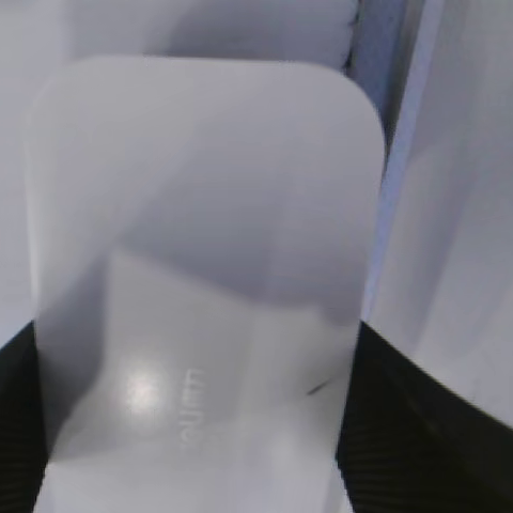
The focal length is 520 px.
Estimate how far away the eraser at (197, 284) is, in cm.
9.5
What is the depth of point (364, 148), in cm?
8.8
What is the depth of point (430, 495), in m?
0.074
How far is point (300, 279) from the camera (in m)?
0.095
